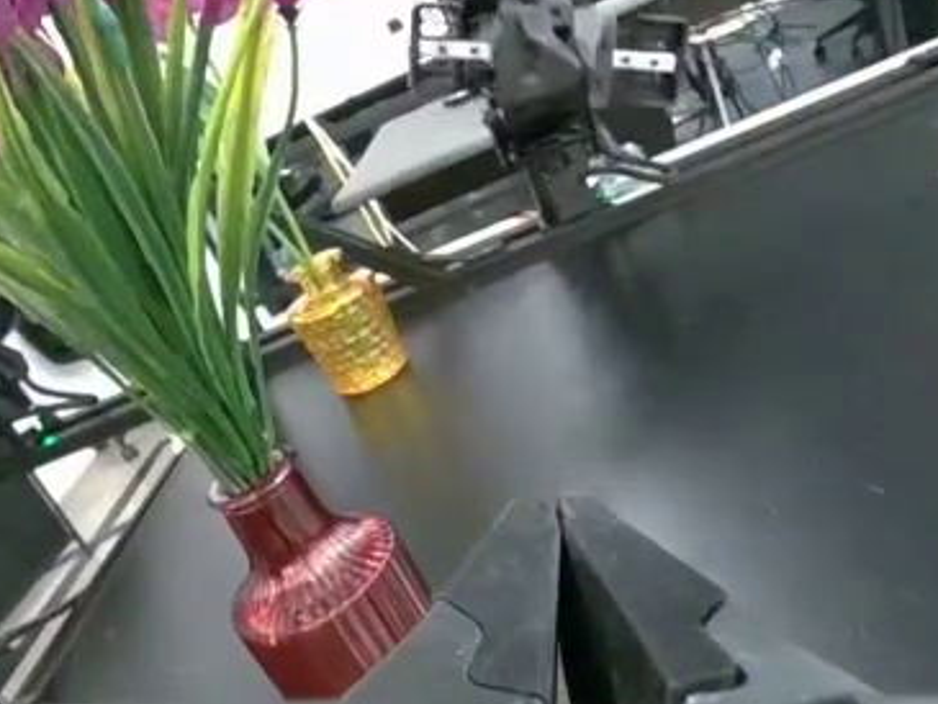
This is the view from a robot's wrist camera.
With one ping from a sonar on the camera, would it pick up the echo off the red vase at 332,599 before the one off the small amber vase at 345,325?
yes
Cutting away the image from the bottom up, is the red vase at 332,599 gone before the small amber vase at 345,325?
yes
